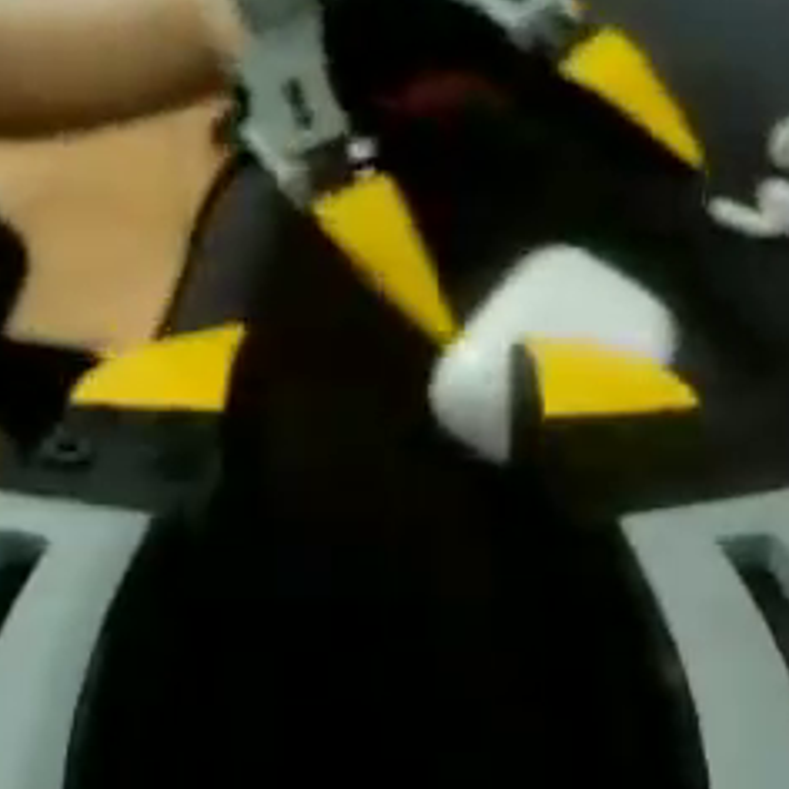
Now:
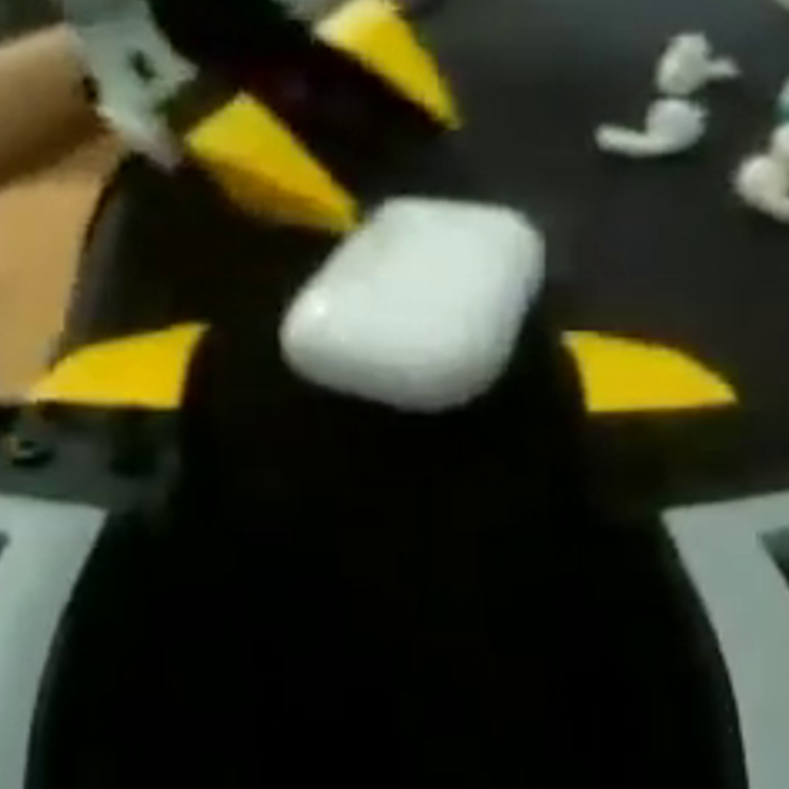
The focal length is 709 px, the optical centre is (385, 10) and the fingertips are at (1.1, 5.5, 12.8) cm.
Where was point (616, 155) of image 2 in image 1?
[729, 231]
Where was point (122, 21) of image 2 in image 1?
[290, 35]
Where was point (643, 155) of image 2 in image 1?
[753, 235]
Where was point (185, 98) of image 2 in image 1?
[332, 157]
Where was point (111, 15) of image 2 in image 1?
[283, 24]
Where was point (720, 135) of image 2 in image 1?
out of view
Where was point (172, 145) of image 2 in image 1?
[303, 194]
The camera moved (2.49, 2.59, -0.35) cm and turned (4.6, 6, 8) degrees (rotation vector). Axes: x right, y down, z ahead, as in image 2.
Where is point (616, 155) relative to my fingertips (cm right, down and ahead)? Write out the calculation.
In image 1: (729, 231)
Lens distortion: too large to triangulate
Depth: about 20.5 cm
Right of the camera: about 7.1 cm
Down from the camera: about 4.4 cm
Offset = (right, down, depth) - fingertips = (7.1, 4.4, 20.5) - (1.1, 5.5, 12.8) = (6.0, -1.1, 7.7) cm
Between the fingers? no
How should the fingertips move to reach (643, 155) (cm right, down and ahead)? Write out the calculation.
In image 1: (753, 235)
Lens distortion: too large to triangulate
Depth: about 20.1 cm
Right of the camera: about 7.8 cm
Down from the camera: about 4.4 cm
Offset = (right, down, depth) - fingertips = (7.8, 4.4, 20.1) - (1.1, 5.5, 12.8) = (6.7, -1.1, 7.3) cm
Between the fingers? no
